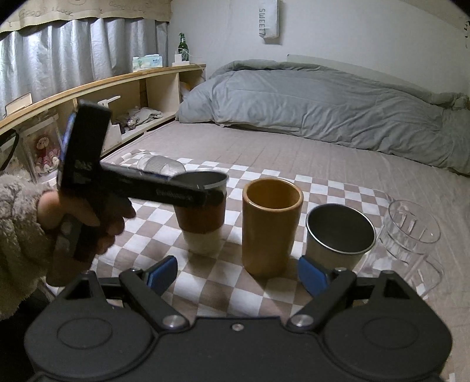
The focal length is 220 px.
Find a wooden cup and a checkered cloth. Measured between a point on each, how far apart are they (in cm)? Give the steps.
Wooden cup: pixel (273, 202), depth: about 28.0 cm
Checkered cloth: pixel (209, 285), depth: about 27.8 cm
Difference in the image plane: about 14.0 cm
Depth difference = 28.0 - 27.8 = 0.2 cm
Straight-line distance = sqrt(difference in the image plane^2 + depth difference^2) = sqrt(14.0^2 + 0.2^2) = 14.0 cm
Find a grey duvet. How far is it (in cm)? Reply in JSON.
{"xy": [319, 102], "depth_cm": 93.4}
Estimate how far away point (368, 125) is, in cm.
88.3
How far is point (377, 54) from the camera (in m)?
0.902
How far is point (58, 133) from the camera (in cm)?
55.0
